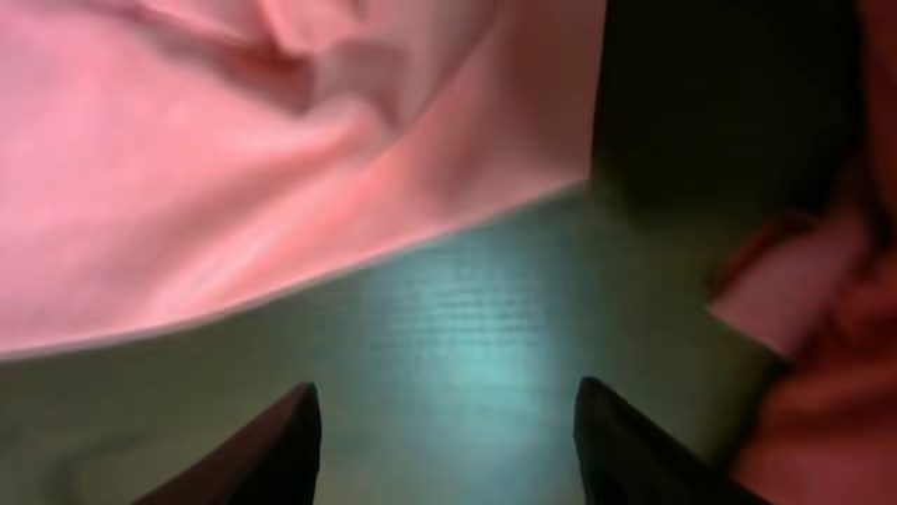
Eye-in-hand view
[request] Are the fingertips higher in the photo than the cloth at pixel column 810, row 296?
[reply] no
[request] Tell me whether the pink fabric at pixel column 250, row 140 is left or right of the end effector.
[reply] left
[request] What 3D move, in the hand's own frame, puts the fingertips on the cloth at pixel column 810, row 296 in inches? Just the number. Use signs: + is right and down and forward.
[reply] [3.8, -0.4, 1.3]
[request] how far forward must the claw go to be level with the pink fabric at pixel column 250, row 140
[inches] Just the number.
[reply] 2.9
